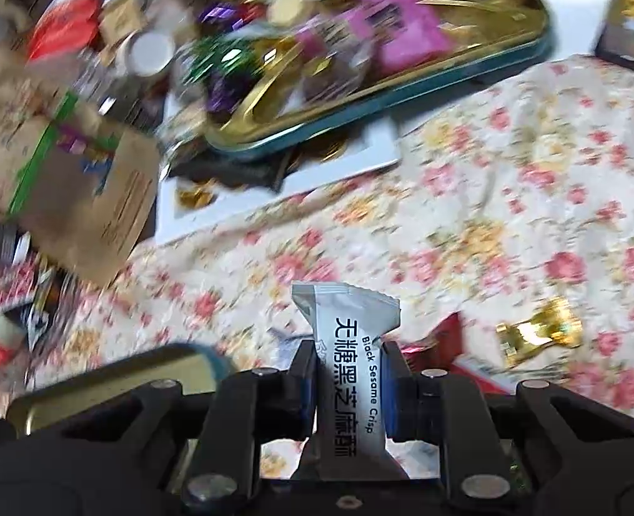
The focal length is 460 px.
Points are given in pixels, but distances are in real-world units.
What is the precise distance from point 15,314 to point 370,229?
0.416 metres

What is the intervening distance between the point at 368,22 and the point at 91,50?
1.324ft

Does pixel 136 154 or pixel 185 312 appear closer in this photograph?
pixel 185 312

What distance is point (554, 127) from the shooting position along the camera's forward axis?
0.306m

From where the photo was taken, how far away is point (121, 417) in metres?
0.079

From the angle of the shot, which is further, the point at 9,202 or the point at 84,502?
the point at 9,202

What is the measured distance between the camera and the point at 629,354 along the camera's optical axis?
0.803 ft

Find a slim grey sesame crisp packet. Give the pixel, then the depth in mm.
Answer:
(350, 348), 126 mm

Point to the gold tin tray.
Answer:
(110, 386)

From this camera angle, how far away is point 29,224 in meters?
0.381

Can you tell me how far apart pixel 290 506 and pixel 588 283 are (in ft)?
0.919

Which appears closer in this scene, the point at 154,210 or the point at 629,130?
the point at 629,130

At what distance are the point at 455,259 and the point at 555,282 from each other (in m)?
0.072

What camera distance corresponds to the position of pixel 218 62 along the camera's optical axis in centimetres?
36.6

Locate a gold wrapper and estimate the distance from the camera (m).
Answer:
[538,333], 0.267 m

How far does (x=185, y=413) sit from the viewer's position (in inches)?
3.38

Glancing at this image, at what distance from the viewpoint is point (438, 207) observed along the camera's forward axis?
334 millimetres

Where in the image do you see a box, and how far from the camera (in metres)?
(627, 25), 0.272 metres

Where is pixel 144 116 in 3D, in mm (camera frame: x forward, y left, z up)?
(465, 189, 151)

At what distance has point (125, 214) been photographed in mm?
425

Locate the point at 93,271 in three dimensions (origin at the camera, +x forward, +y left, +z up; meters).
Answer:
(0.434, 0.227, -0.015)
